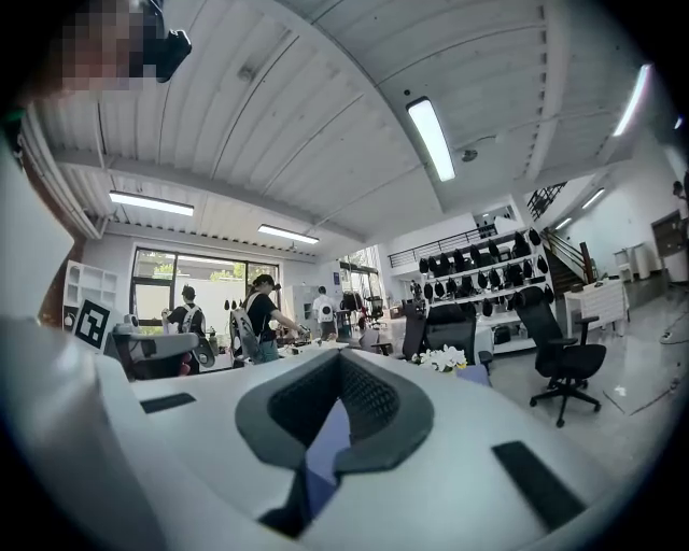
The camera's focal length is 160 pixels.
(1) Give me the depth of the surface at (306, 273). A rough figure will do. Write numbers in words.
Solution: Five hundred twelve centimetres
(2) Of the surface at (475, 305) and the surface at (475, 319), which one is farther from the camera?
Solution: The surface at (475, 305)
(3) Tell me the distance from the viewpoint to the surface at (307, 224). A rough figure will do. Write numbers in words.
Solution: Two hundred eighty-eight centimetres
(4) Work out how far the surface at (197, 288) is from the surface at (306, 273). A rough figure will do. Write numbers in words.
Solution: Three hundred six centimetres
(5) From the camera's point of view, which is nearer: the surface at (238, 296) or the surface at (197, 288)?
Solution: The surface at (197, 288)
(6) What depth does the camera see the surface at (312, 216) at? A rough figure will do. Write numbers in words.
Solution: Two hundred ninety-five centimetres
